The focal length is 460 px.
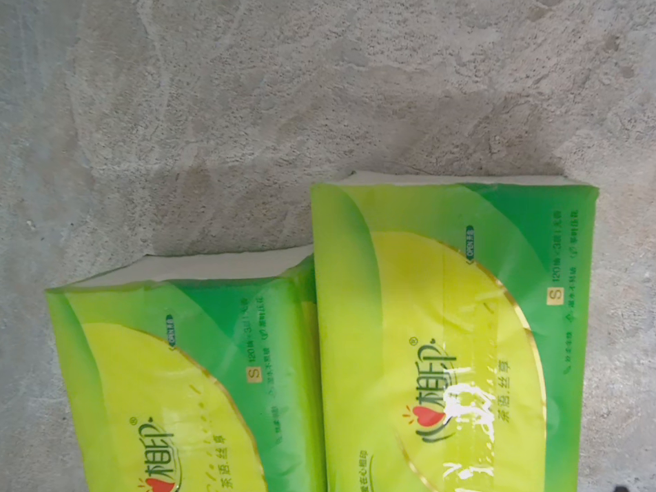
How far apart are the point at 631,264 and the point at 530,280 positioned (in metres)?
0.083

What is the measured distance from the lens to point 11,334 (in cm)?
28.9

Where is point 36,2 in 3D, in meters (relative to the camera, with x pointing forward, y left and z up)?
(0.249, 0.127, 0.104)

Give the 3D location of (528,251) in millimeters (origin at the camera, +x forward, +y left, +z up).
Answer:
(140, -66, -2)

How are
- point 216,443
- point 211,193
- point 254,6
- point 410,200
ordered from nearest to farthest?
point 410,200, point 216,443, point 254,6, point 211,193

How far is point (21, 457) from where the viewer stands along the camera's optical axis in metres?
0.304

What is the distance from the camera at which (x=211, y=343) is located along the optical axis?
0.577 feet

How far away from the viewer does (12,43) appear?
10.11 inches

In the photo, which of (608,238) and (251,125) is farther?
(251,125)

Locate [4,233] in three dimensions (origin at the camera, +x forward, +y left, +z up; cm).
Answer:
(27.8, 15.7, 0.6)

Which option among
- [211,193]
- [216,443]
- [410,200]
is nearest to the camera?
[410,200]

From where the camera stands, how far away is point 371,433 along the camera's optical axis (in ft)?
0.542

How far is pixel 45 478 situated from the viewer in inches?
11.88

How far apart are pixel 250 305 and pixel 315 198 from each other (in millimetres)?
42

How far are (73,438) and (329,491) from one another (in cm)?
17.6

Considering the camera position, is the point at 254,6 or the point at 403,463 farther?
the point at 254,6

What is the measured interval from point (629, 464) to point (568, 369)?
10.8cm

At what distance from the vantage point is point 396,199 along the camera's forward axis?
15.1 cm

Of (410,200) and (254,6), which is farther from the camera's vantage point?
(254,6)

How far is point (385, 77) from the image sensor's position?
0.206m

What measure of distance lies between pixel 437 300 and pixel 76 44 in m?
0.205

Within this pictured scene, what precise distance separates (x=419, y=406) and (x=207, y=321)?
7.9 centimetres

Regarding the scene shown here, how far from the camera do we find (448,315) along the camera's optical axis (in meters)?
0.150
